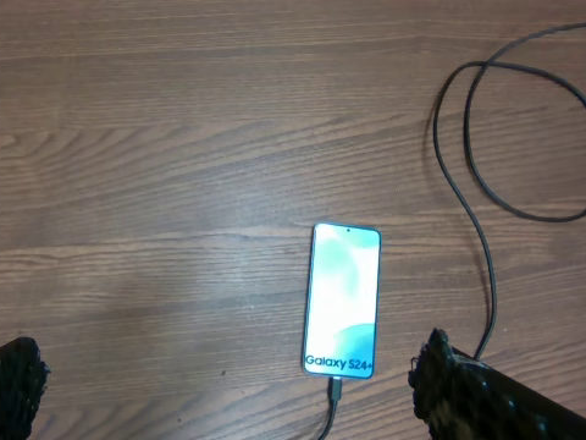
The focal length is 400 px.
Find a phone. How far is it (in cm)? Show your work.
Position in the image: (340, 337)
Endpoints: (337, 375), (350, 227)
Size in pixels = √((350 - 337)² + (375 - 227)²) = 149 px
Real size ≈ 15.6 cm
Distance = focal length · real size / size in pixels = 400 · 15.6 / 149 = 41.9 cm
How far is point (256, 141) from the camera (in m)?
0.448
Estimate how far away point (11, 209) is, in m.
0.406
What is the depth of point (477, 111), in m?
0.486
